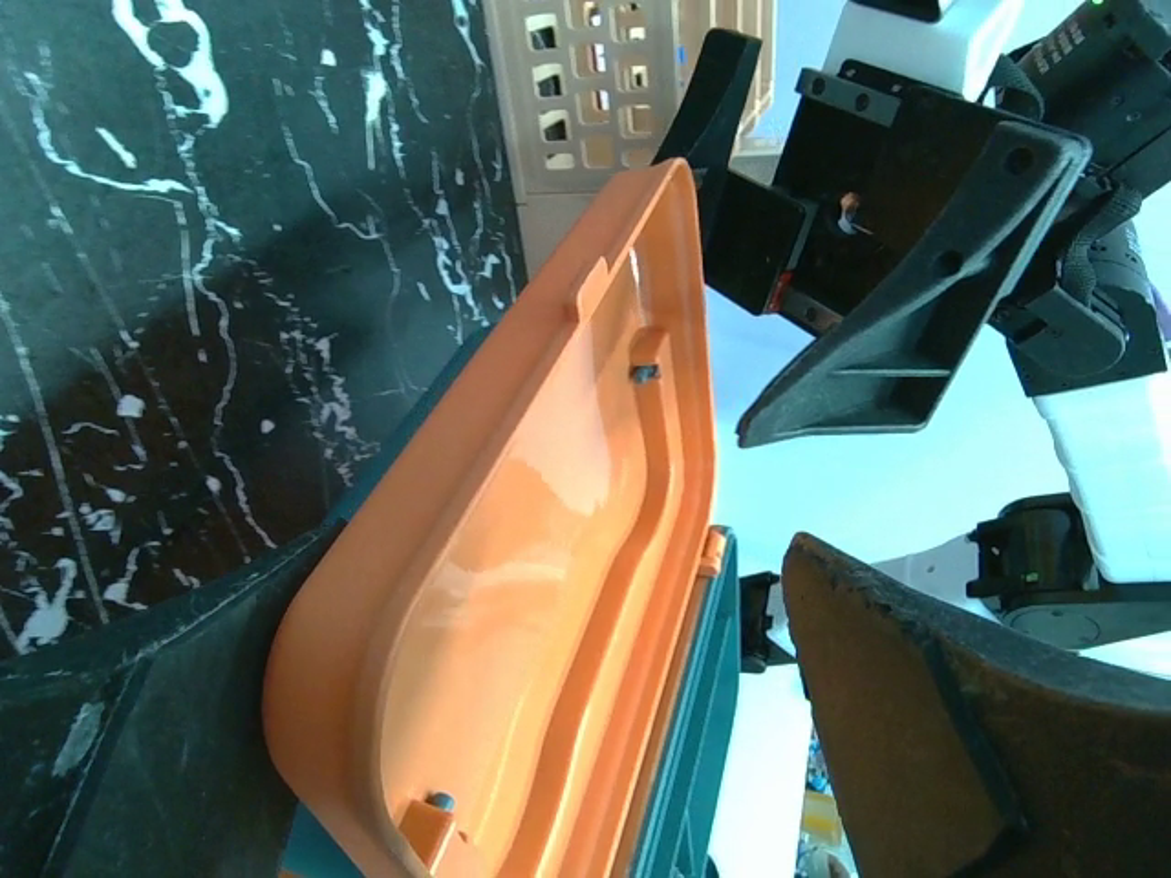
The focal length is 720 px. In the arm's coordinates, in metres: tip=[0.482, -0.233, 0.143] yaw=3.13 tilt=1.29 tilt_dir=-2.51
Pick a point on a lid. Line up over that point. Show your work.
Lid: at (472, 650)
Where the gripper would land: (134, 473)
Offset right in the picture: about 0.014 m
Offset up in the picture: about -0.042 m
Picture right, in the arm's axes = (cos(yaw), sin(yaw)) = (cos(3.13), sin(3.13)) = (-1.000, 0.012)
Picture up, in the arm's axes = (-sin(yaw), cos(yaw)) = (-0.012, -1.000)
Move = offset right * picture right + offset up * picture up = 0.014 * (-1.000, 0.012) + (-0.042) * (-0.012, -1.000) = (-0.013, 0.042) m
Target = tip + move = (0.482, -0.233) + (-0.013, 0.042) = (0.469, -0.191) m
Length of the move = sqrt((-0.013)^2 + 0.042^2) = 0.044 m
Lined up before the move (within 0.02 m)? 0.044 >= 0.02, so no
